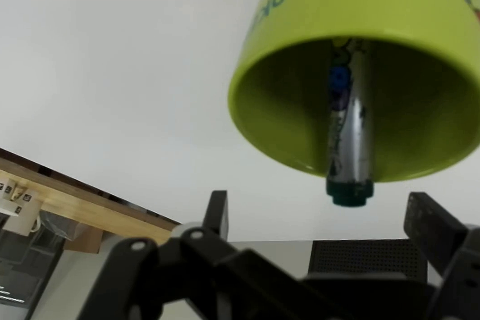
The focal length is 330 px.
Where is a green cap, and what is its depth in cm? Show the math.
Position in the image: (349, 193)
Endpoints: (327, 192), (373, 194)
Apparent size = √((373 − 327)² + (194 − 192)²) = 46 px
Actual size ≈ 1.8 cm
Depth = focal length × actual size / apparent size = 330 × 1.8 / 46 = 12.9 cm
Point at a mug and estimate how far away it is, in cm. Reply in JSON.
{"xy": [433, 111], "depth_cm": 13.2}
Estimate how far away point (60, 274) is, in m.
2.517
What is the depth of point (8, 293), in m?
2.840
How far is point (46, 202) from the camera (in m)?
1.253
